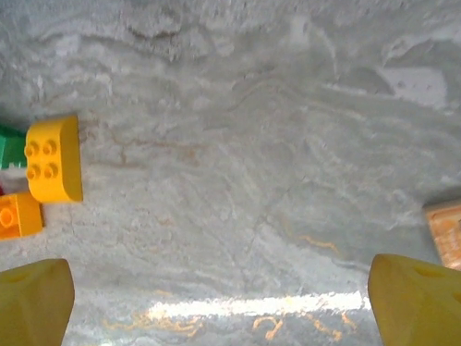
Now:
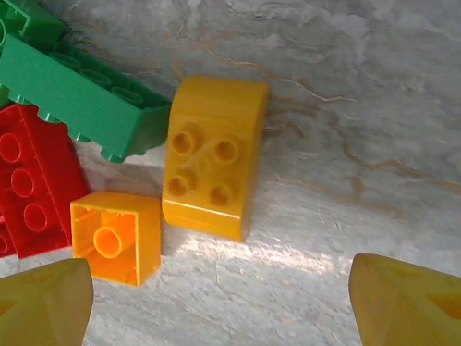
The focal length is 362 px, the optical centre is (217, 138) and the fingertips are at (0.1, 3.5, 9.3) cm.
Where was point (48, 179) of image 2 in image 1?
out of view
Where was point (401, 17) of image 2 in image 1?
[121, 69]
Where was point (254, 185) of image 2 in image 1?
[80, 170]
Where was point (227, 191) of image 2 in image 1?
[51, 169]
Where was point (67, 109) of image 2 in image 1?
out of view
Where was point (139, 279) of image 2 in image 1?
[22, 232]
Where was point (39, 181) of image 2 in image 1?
out of view
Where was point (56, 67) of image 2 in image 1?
out of view
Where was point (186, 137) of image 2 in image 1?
[30, 148]
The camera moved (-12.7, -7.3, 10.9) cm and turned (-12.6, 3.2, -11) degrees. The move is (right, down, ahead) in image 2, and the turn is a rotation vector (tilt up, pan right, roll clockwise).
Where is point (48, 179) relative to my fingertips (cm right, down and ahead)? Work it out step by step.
Same point in image 1: out of view, so can't triangulate
Depth by eye ≈ 14.9 cm
Right of the camera = (x - centre x) · depth / focal length = (48 - 217) · 14.9 / 362 = -7.0 cm
Down from the camera = (y - centre y) · depth / focal length = (179 - 138) · 14.9 / 362 = 1.7 cm
From the fingertips = (right, down, depth) - fingertips = (-7.0, 1.7, 14.9) - (0.1, 3.5, 9.3) = (-7.1, -1.8, 5.6) cm
Between the fingers? no
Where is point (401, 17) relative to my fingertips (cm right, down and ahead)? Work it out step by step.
Same point in image 1: (121, 69)
Lens distortion: small
Without the rotation = (121, 69) rotated by (12.6, -3.2, 11) degrees = (115, -41)
Parallax in x = 115 - 401 = -286 px
Pixels from centre = 115 - 217 = -102 px
Depth = (focal length · move right - pixels from centre · move ahead) / parallax = (362 · (-12.7) - (-102) · 10.9) / (-286) = (-4597.4 - (-1111.8)) / (-286) = -3485.6 / (-286) = 12.2 cm
Right of the camera = (x - centre x) · depth / focal length = (401 - 217) · 12.2 / 362 = 6.2 cm
Down from the camera = (y - centre y) · depth / focal length = (17 - 138) · 12.2 / 362 = -4.1 cm
From the fingertips = (right, down, depth) - fingertips = (6.2, -4.1, 12.2) - (0.1, 3.5, 9.3) = (6.1, -7.6, 2.9) cm
Between the fingers? no
